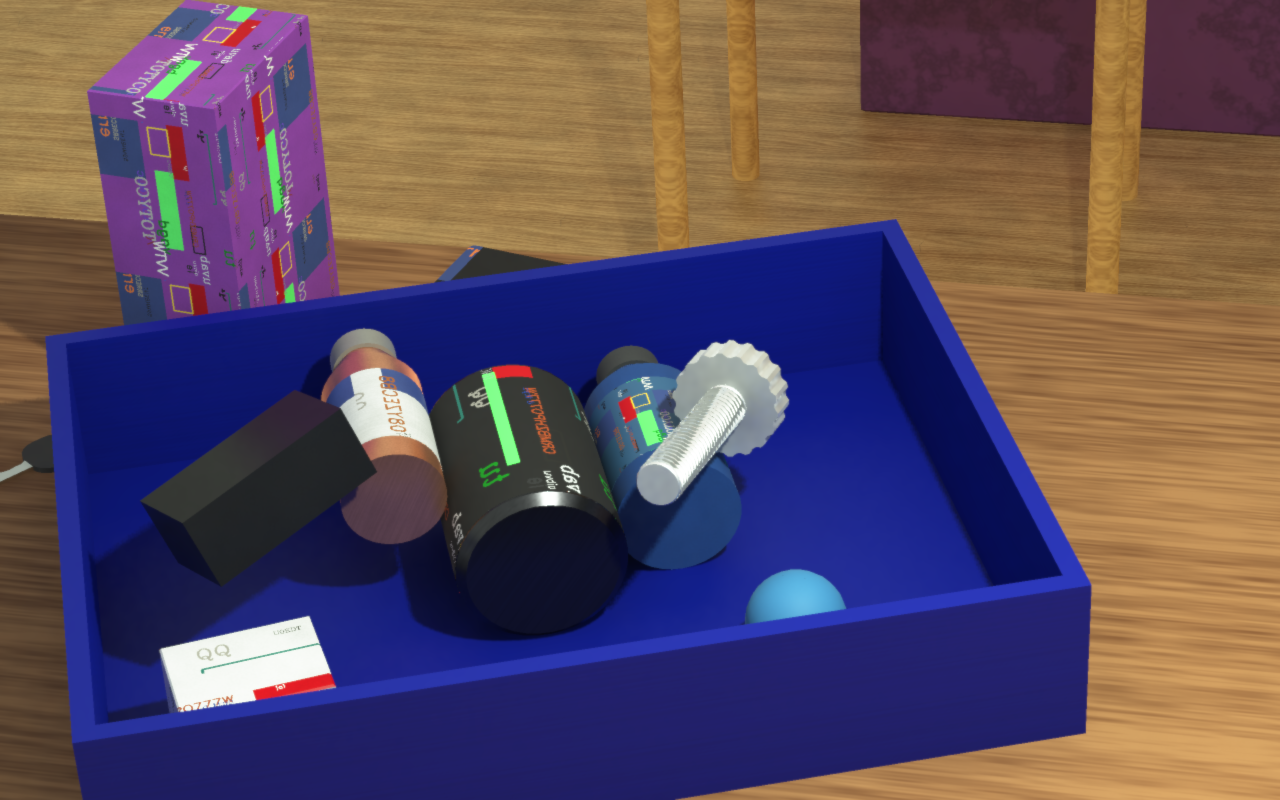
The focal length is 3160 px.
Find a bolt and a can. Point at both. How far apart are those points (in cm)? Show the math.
Bolt: pixel (715, 416), depth ≈ 133.4 cm
Can: pixel (526, 502), depth ≈ 131.2 cm
Offset in the image plane ≈ 8.7 cm
Depth offset = 133.4 − 131.2 = 2.2 cm
Distance = √(offset in the image plane² + depth offset²) = √(8.7² + 2.2²) = 9.0 cm
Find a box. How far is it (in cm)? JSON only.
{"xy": [215, 165], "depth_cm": 143.0}
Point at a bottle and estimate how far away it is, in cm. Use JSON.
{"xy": [629, 439], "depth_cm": 138.4}
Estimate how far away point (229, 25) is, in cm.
148.2
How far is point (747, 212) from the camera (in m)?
3.141
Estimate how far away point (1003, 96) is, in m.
3.259
